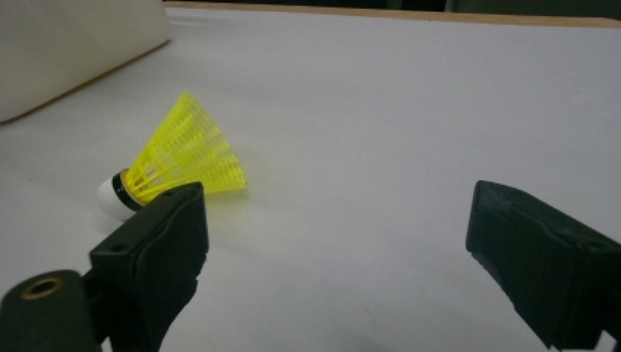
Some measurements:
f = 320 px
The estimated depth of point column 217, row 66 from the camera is 34.9 cm.
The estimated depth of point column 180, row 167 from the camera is 17.4 cm.
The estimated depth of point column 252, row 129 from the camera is 25.2 cm.
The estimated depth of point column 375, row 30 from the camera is 38.6 cm.
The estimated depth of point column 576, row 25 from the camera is 34.2 cm.
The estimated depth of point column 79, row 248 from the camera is 18.1 cm.
